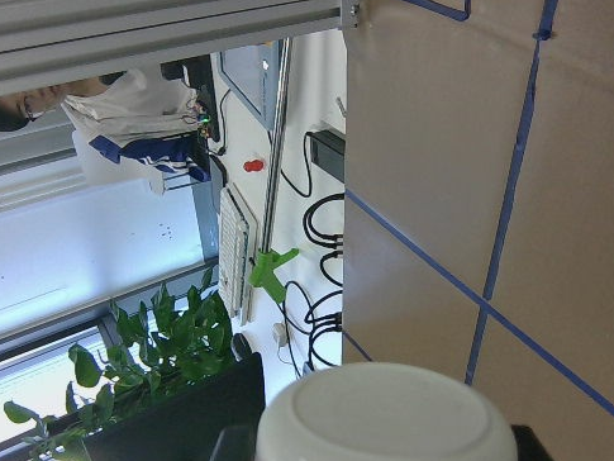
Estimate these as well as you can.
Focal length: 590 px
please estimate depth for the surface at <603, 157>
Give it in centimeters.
39.0
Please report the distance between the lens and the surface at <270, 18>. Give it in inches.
20.3
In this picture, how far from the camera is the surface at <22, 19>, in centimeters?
42.3
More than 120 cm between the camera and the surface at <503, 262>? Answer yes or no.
No
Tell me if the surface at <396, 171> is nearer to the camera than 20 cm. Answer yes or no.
No
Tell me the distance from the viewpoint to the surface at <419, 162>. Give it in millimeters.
566
